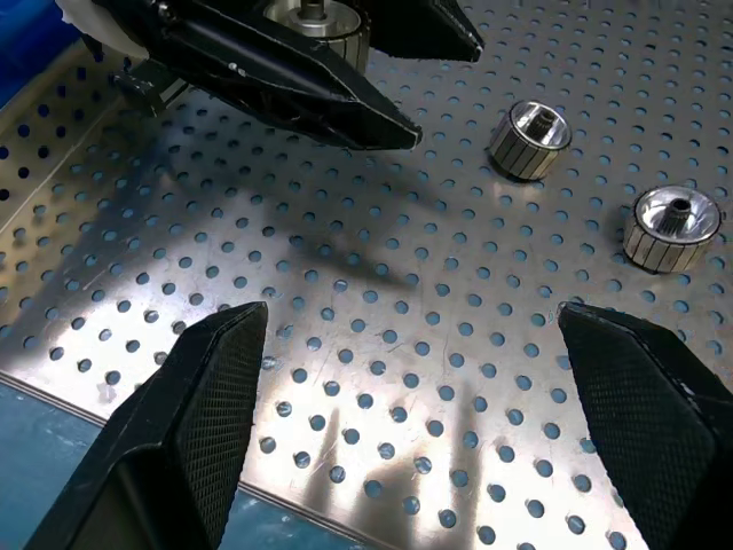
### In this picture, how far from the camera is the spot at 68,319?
203 millimetres, roughly.

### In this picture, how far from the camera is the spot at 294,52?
About 115 millimetres.

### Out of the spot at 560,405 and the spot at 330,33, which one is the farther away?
The more distant is the spot at 560,405.

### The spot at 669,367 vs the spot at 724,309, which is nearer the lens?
The spot at 669,367 is nearer the lens.

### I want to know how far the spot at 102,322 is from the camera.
It's roughly 202 millimetres from the lens.

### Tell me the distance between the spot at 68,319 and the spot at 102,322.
I get 17 millimetres.

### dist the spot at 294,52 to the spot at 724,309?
It comes to 220 millimetres.

